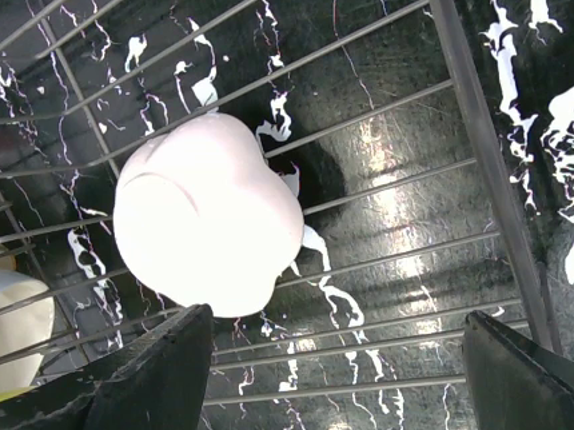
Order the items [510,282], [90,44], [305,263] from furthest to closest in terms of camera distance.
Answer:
[90,44] > [305,263] > [510,282]

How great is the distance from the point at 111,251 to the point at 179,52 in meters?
0.143

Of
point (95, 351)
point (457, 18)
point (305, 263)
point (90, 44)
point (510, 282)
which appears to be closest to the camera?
point (457, 18)

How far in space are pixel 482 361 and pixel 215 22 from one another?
204 millimetres

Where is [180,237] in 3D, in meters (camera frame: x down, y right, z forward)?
(0.009, -0.043, 0.221)

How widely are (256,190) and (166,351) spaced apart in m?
0.118

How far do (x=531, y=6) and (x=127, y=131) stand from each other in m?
0.218

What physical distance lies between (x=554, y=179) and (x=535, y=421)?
143mm

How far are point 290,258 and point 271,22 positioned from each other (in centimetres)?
10.7

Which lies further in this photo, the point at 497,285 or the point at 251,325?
the point at 251,325

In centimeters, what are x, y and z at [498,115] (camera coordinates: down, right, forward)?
(-4.0, 8.6, 20.7)

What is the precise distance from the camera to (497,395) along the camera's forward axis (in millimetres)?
110

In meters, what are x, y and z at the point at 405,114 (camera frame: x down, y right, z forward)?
(-0.044, 0.051, 0.227)

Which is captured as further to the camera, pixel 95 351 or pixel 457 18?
pixel 95 351

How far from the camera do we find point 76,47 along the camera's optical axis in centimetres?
30.8

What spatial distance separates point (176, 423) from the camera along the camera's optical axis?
0.119 metres

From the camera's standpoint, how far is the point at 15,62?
1.102 ft

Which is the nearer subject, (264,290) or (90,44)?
(264,290)

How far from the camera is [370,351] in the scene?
0.903ft

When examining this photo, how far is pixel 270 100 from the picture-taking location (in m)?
0.258

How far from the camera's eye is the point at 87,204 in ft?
1.138

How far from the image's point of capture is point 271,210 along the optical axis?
22.4 centimetres

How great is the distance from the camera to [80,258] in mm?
369
